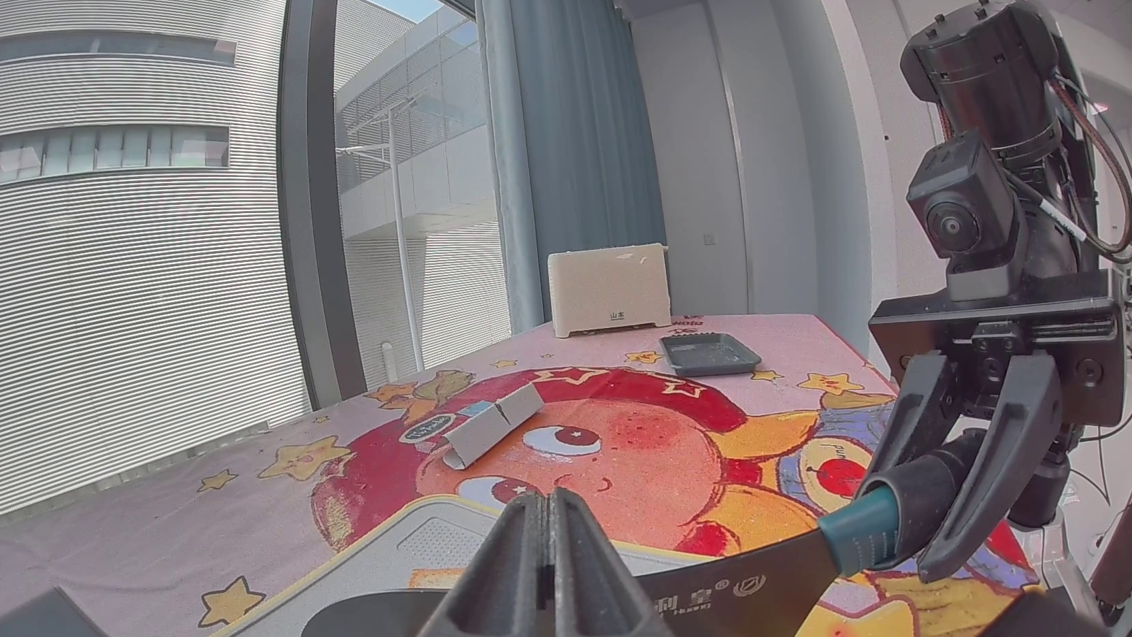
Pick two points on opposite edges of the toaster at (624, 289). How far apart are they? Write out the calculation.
Real span ≈ 23.3 cm
Edge pixels: (550, 296), (668, 285)
Span in pixels = √((668 - 550)² + (296 - 285)²) = 119 px
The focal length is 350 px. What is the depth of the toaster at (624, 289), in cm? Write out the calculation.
Depth = focal length · real span / span in pixels = 350 · 23.3 / 119 = 68.5 cm
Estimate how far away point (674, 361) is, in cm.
41.7
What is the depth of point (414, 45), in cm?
96.5
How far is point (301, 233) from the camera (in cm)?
65.4
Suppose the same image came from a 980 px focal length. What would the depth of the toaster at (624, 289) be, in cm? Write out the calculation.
Depth = focal length · real span / span in pixels = 980 · 23.3 / 119 = 191.9 cm
